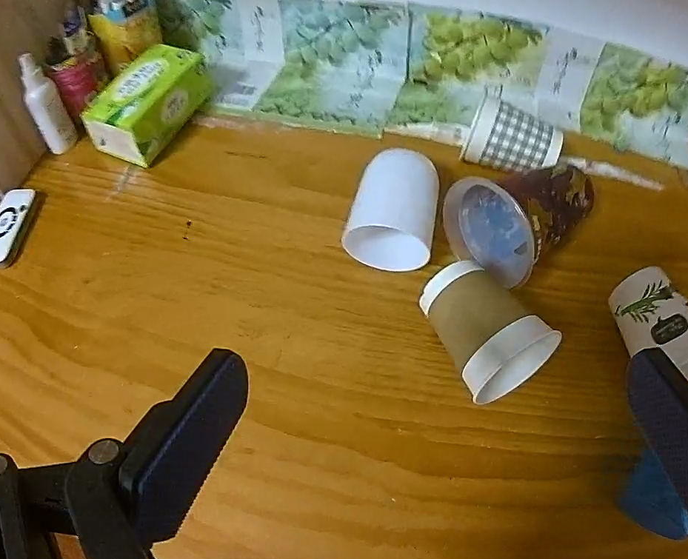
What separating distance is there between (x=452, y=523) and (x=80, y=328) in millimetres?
328

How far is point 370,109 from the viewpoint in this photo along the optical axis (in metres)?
0.460

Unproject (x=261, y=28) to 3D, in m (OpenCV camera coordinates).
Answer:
(-0.111, -0.292, 0.480)

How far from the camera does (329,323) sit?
0.340 metres

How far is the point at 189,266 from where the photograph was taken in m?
0.374

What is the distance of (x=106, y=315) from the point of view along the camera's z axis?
35.4 cm

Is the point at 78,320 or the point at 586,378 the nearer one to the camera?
the point at 586,378

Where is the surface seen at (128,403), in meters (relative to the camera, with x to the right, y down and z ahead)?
(-0.169, 0.098, 0.316)

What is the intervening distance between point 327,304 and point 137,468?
10.89 inches

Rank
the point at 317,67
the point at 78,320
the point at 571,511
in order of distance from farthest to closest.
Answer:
the point at 317,67
the point at 78,320
the point at 571,511

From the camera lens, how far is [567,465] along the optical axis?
269 millimetres

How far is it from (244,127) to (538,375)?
37.1 centimetres

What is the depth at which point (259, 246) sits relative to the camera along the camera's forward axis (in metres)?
0.380

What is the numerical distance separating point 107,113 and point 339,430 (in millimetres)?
365

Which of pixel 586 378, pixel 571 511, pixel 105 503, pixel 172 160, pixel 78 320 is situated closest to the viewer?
pixel 105 503

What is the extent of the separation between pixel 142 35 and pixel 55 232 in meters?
0.244

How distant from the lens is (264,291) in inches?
14.11

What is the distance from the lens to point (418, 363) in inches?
12.58

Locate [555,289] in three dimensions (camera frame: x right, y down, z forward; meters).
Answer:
(0.169, 0.011, 0.338)

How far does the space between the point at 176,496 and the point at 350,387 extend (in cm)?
23.8

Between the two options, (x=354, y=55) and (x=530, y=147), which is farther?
(x=354, y=55)

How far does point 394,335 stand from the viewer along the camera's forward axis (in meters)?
0.332

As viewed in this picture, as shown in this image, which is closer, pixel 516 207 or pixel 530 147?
pixel 516 207
